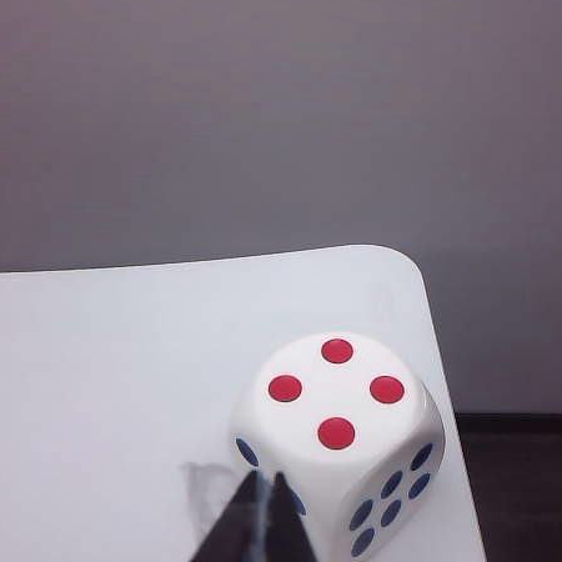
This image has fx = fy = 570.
Measured at the fingertips, my distance to the die located at (339, 442) is 15.6 cm.
